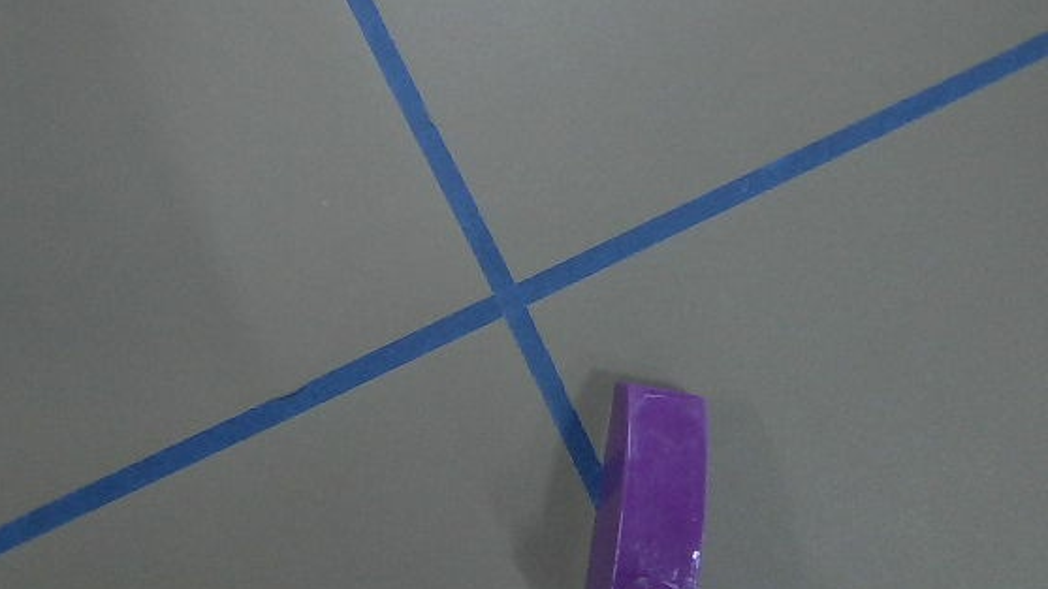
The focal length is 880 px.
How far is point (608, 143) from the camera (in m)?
0.368
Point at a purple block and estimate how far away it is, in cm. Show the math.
Location: (644, 563)
Opposite edges: (596, 519), (703, 522)
Span in pixels = √((703 − 596)² + (522 − 519)²) = 107 px
Actual span ≈ 4.1 cm
Distance from the camera = focal length × actual span / span in pixels = 880 × 4.1 / 107 = 33.7 cm
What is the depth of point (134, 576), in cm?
34.0
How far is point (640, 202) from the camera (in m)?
0.365
